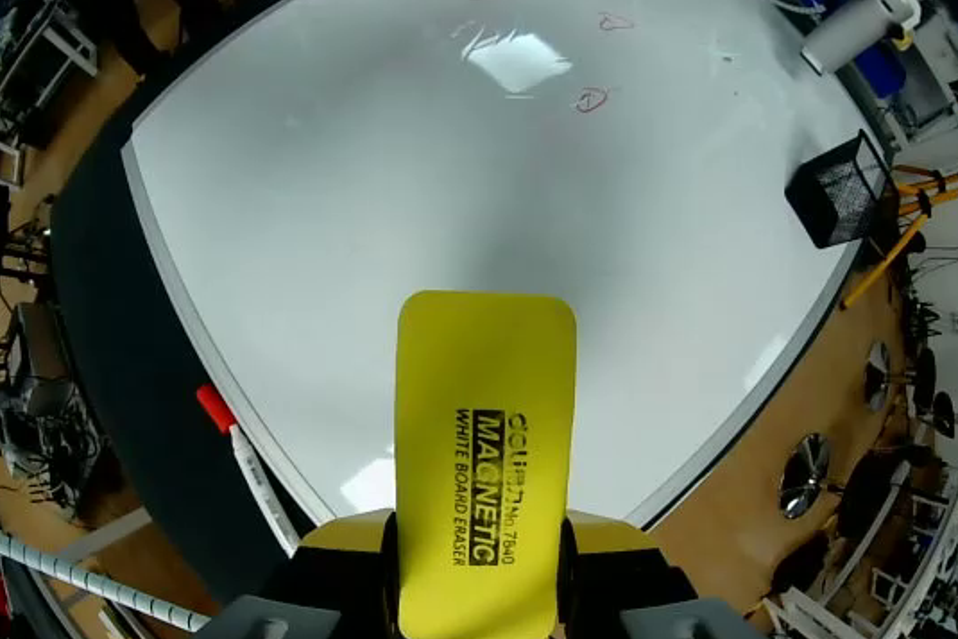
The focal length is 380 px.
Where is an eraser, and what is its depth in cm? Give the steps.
Position in the image: (482, 460)
Edges: (394, 466), (568, 473)
Span in the image = sqrt((568 - 394)**2 + (473 - 466)**2) = 174 px
Physical span ~ 4.3 cm
Distance from the camera = focal length * physical span / span in the image = 380 * 4.3 / 174 = 9.4 cm
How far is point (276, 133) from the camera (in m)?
0.226
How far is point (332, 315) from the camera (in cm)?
22.8
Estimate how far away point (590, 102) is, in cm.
23.7
